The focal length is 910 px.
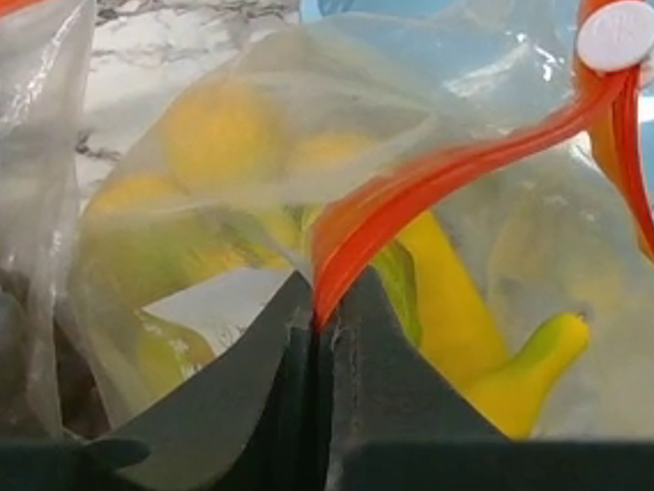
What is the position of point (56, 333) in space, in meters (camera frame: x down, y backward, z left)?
(0.029, -0.315, 0.092)

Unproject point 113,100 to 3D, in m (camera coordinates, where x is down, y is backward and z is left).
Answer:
(-0.062, -0.383, 0.090)

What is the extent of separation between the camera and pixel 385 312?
119 mm

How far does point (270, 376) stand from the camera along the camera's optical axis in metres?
0.096

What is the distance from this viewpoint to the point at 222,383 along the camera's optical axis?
0.313ft

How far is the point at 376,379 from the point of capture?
9.6 cm

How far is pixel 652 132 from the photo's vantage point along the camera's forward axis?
1.311 feet

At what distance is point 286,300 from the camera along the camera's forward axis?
125mm

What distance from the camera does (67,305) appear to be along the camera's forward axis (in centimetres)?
31.5

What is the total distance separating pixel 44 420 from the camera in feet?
1.005

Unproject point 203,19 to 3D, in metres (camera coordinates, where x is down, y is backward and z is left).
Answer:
(-0.099, -0.391, 0.054)

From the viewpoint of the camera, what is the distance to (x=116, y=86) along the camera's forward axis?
38.4 centimetres
